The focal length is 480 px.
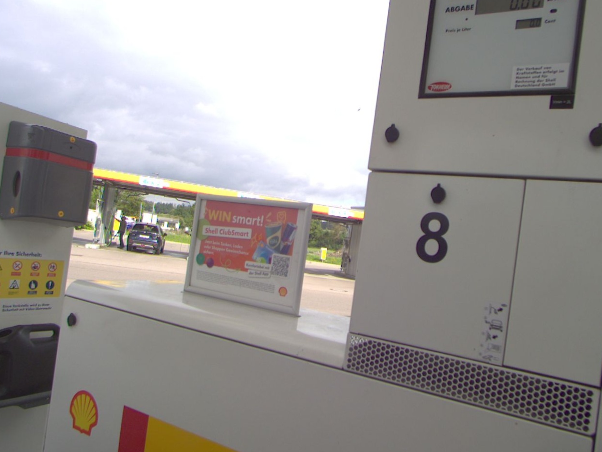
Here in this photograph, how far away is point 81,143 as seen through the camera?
2054 millimetres

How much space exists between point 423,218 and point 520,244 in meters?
5.80

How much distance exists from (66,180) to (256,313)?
376 inches

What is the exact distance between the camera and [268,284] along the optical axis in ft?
60.6

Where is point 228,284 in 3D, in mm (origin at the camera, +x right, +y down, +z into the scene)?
(-2507, 1966, 16673)

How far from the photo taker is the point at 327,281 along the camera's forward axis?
78.6 ft

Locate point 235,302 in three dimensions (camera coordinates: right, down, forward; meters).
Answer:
(-1.74, 1.97, 12.69)

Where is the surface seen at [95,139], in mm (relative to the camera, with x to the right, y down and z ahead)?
(-875, -352, 2077)

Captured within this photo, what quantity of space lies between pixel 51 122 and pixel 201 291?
12.2 meters

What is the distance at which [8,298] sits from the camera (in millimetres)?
8090

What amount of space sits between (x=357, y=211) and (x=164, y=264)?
10580 millimetres

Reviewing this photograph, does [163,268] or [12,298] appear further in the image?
[163,268]

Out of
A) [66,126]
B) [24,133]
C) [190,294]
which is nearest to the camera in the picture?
[24,133]

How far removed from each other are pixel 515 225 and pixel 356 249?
9036 mm

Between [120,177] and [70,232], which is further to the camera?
[120,177]

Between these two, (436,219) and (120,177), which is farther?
(436,219)

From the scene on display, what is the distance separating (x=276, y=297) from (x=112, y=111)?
43.8ft

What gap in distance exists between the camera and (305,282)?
72.9 feet

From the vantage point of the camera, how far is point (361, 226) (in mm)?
28416

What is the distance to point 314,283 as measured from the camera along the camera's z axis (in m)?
22.2

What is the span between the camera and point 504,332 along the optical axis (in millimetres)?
14317

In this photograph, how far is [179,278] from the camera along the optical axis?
53.2 feet

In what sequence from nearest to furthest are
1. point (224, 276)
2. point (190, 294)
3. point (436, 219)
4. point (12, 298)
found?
point (12, 298), point (190, 294), point (224, 276), point (436, 219)
